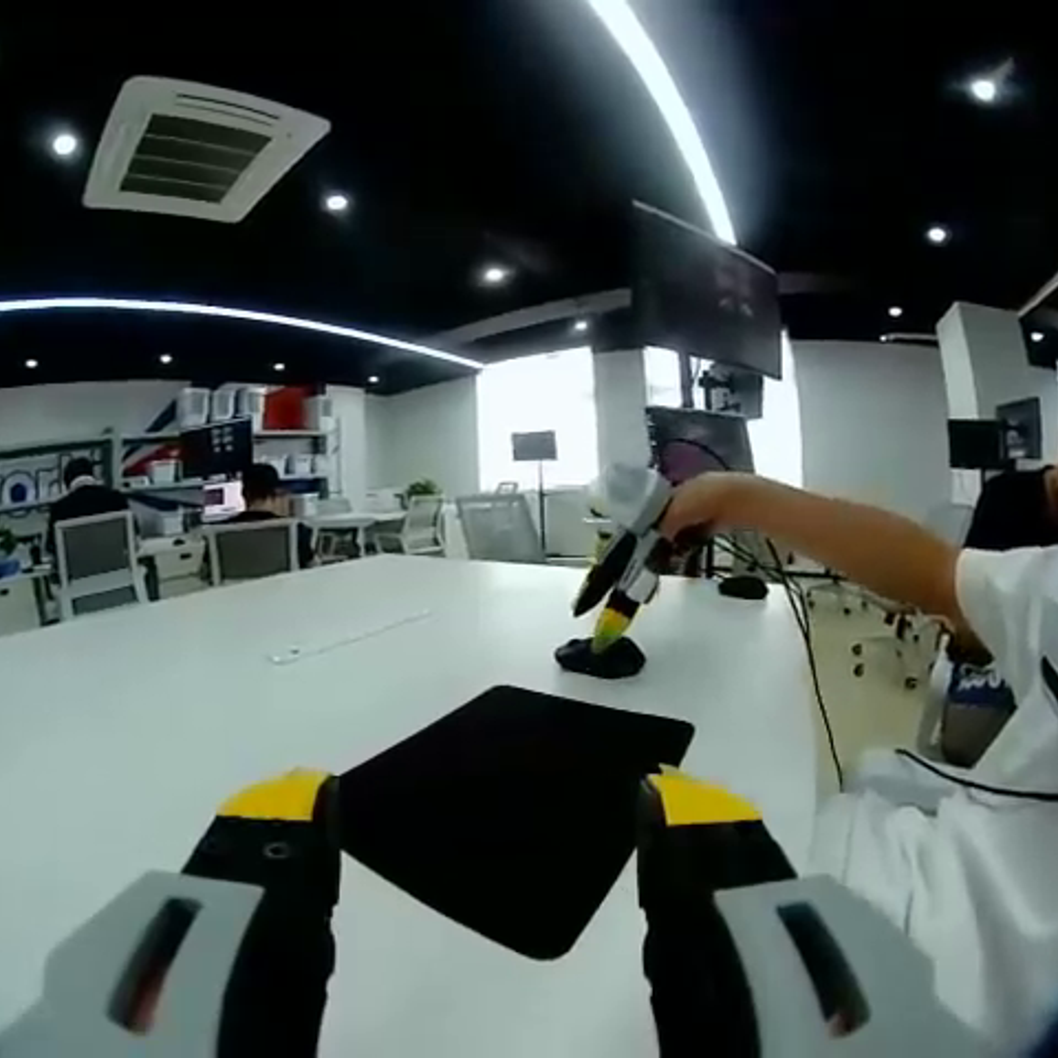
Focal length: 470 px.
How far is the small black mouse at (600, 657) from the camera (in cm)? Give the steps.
Actual size ≈ 9.7 cm
Edges: (556, 657), (644, 657)
Size in the image = 644 − 556 = 88 px
Depth = focal length × actual size / size in the image = 470 × 9.7 / 88 = 51.8 cm
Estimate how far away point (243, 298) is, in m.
3.375
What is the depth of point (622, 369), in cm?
489.2
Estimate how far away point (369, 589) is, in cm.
96.6
